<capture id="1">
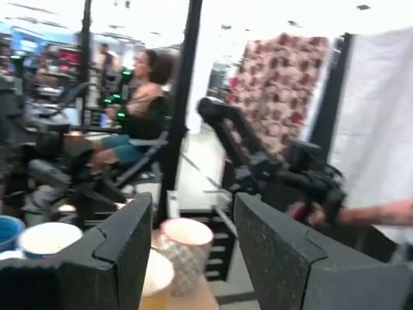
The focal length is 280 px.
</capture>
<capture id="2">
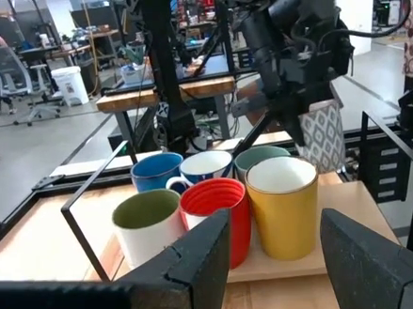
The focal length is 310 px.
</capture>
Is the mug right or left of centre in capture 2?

right

